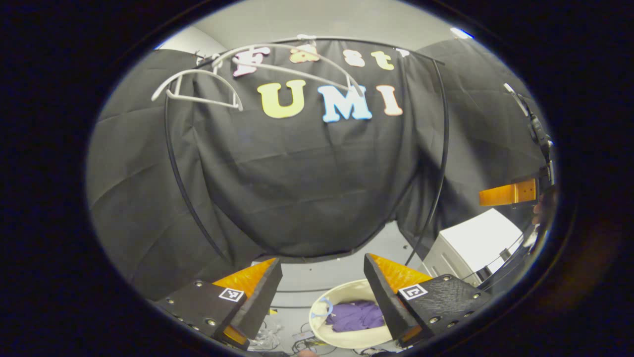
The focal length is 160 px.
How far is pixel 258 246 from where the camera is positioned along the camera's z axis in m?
1.217

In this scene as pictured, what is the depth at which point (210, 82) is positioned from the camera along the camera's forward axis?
744 millimetres

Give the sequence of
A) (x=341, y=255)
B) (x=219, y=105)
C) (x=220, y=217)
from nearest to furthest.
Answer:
(x=219, y=105), (x=220, y=217), (x=341, y=255)

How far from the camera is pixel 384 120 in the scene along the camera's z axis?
1.012 metres

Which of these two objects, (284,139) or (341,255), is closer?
(284,139)

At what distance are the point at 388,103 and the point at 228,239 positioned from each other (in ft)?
5.476

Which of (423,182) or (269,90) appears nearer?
(269,90)

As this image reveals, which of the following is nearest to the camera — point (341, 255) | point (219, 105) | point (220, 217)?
point (219, 105)

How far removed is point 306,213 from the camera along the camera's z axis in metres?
1.074

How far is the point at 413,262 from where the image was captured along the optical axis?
0.906 metres

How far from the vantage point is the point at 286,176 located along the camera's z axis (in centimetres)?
98.2

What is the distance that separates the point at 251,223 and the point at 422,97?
169.9cm

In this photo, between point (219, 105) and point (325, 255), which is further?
point (325, 255)

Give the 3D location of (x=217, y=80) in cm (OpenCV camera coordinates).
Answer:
(-74.1, -84.3, 76.1)

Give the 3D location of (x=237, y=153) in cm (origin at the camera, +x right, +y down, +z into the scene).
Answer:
(-49.6, -19.1, 89.3)

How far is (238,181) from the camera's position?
93.2 centimetres

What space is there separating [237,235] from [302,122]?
103.6 cm

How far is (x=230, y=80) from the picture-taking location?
0.786 meters

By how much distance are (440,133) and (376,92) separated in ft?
1.903

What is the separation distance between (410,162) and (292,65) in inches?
49.36

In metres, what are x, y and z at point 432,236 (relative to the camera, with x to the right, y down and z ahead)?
(0.826, 0.454, 0.842)

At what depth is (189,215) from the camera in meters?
0.698

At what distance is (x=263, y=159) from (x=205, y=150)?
0.419m
